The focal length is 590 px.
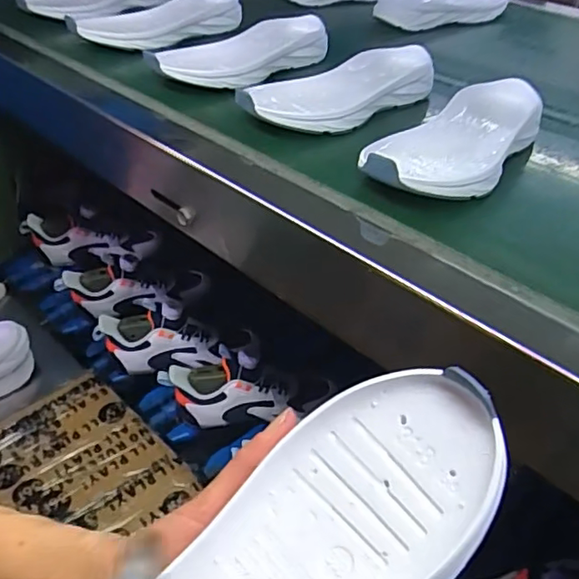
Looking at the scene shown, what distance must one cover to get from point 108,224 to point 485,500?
88.4cm

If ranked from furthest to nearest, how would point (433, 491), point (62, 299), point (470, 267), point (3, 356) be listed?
point (62, 299) → point (3, 356) → point (470, 267) → point (433, 491)

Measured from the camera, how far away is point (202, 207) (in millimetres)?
796

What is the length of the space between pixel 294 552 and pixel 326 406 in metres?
0.064

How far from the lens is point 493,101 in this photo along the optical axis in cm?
51.9

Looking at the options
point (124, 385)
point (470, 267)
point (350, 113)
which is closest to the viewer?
point (470, 267)

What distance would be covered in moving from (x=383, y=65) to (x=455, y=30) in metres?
0.259

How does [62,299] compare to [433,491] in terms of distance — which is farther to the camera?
[62,299]

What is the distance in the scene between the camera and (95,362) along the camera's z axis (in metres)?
0.864

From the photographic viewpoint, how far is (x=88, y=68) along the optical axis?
2.110 ft

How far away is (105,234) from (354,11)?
53.5 cm

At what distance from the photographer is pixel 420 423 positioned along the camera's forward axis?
0.259m

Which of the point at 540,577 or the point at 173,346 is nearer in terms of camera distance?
the point at 540,577

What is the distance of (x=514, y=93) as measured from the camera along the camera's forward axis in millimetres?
516

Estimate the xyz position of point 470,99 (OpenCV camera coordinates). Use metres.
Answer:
(0.161, -0.169, 0.524)

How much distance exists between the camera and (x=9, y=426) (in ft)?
2.391

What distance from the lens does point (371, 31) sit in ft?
2.649

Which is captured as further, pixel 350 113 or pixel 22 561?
pixel 350 113

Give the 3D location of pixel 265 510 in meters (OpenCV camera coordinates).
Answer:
(-0.011, 0.100, 0.268)

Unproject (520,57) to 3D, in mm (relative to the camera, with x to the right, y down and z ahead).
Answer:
(278, -279, 709)

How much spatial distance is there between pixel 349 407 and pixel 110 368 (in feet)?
2.187

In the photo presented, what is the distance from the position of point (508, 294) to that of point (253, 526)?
7.79 inches

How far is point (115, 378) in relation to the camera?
33.36 inches
